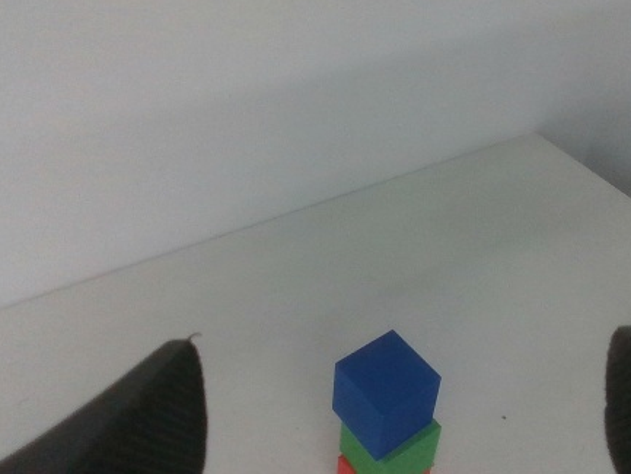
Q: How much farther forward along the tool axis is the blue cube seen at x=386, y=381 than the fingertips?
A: About 26.7 centimeters.
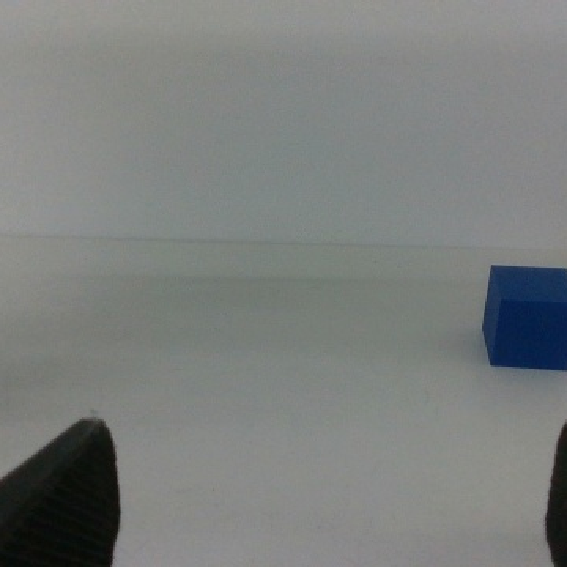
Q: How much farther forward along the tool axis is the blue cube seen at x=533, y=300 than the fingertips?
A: About 32.0 centimeters.
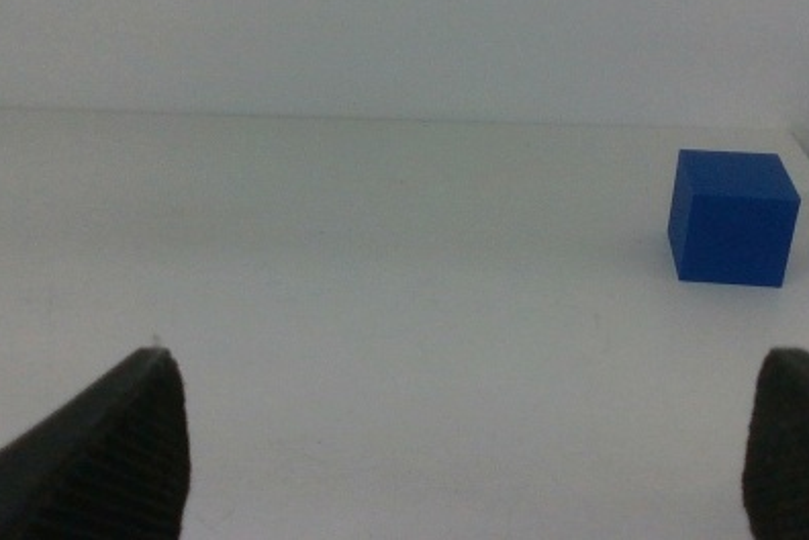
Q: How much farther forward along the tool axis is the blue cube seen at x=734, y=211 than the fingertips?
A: About 31.7 centimeters.
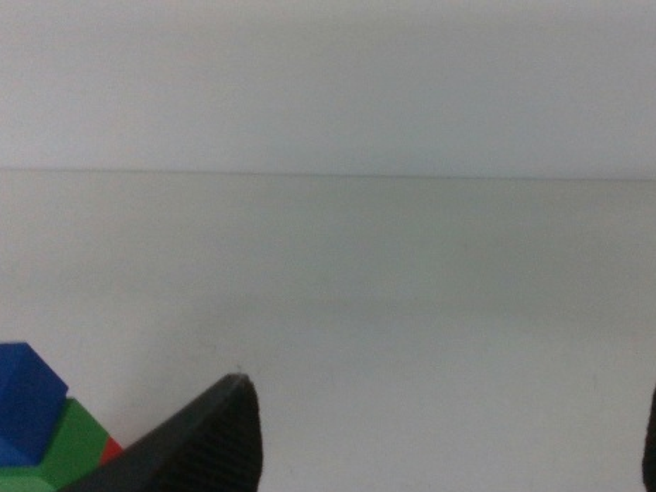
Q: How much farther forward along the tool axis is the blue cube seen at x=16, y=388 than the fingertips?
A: About 19.3 centimeters.
